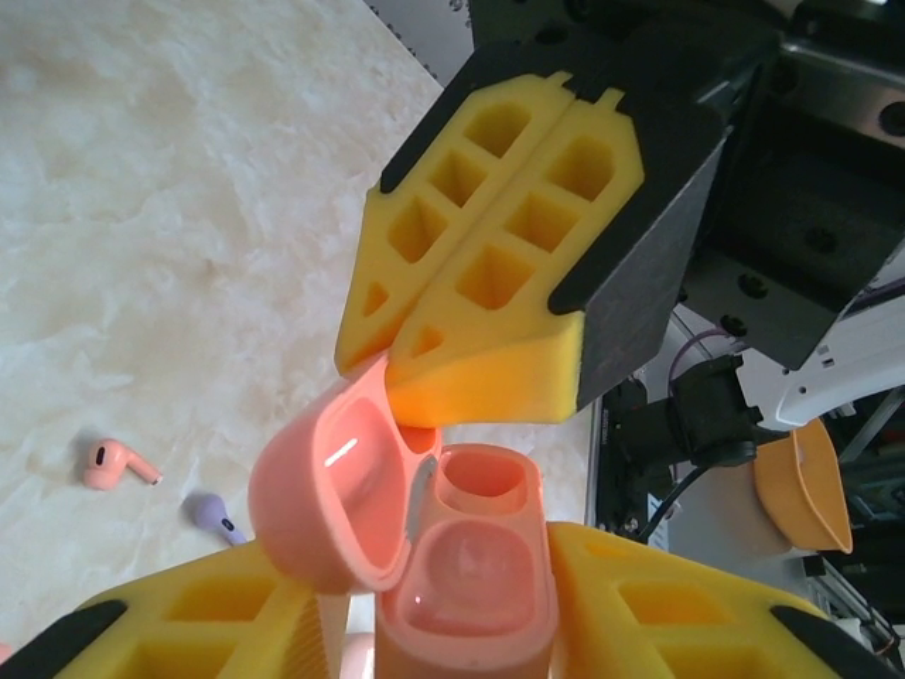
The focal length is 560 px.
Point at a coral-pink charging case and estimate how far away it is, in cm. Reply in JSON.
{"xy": [331, 484], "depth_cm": 6.0}
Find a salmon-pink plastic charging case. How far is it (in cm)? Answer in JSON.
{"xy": [362, 508], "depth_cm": 6.9}
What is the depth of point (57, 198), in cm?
27.5
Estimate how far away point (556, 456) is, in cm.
48.4
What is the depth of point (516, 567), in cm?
7.3
